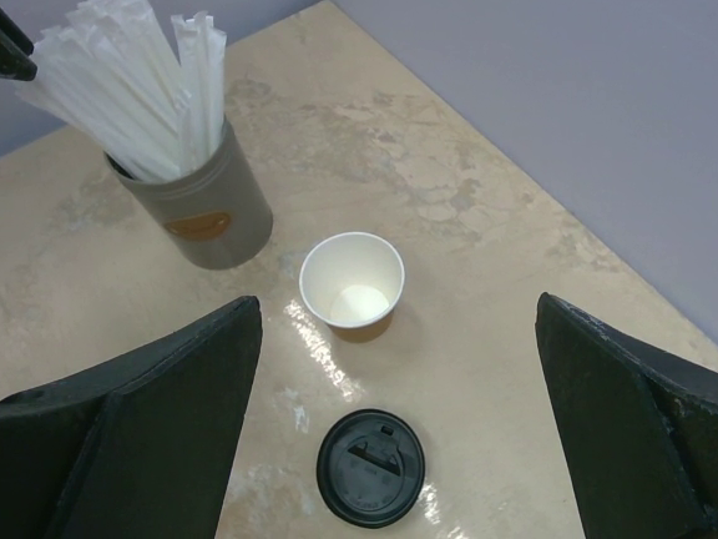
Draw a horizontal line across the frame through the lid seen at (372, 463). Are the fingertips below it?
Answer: No.
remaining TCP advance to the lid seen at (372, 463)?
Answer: About 44mm along the axis.
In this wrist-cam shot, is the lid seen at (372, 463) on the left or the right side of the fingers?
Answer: I'd say left.
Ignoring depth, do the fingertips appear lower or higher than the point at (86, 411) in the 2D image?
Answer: In the 2D image, the fingertips appear higher than the point at (86, 411).
